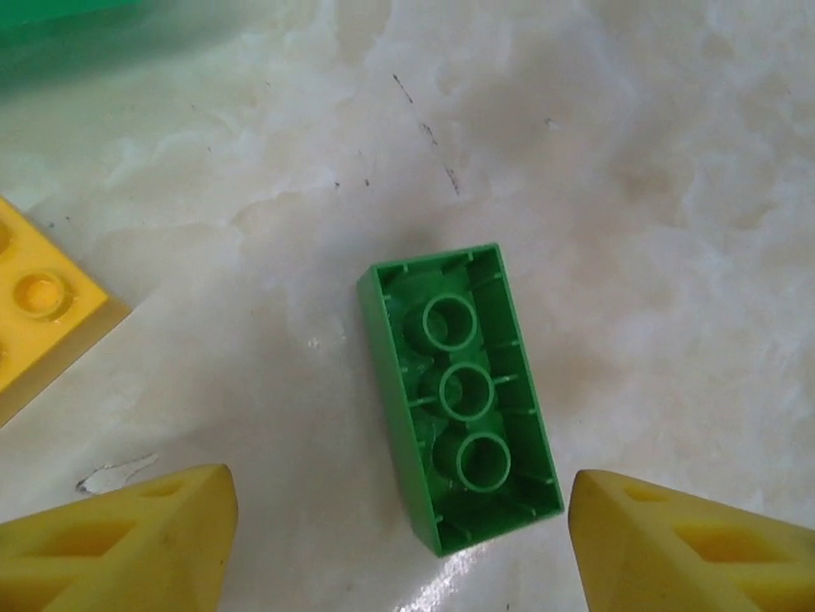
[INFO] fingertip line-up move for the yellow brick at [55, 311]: 65mm to the left / 31mm up
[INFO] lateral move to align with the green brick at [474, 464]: 17mm to the right
